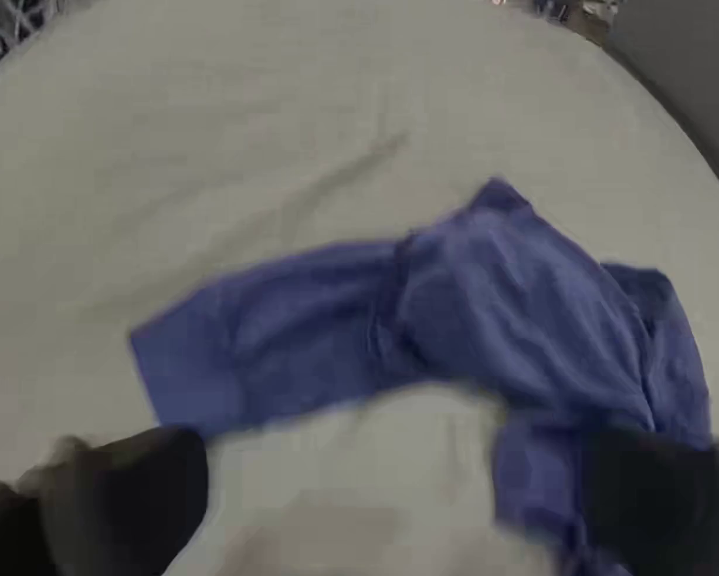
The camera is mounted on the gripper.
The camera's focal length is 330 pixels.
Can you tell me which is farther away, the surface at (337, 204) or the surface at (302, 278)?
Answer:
The surface at (337, 204)
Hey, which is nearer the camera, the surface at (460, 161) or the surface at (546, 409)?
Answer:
The surface at (546, 409)
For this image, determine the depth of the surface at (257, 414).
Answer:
About 19 cm
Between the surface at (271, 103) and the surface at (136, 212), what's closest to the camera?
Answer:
The surface at (136, 212)
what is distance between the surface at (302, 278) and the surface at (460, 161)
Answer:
About 21 cm
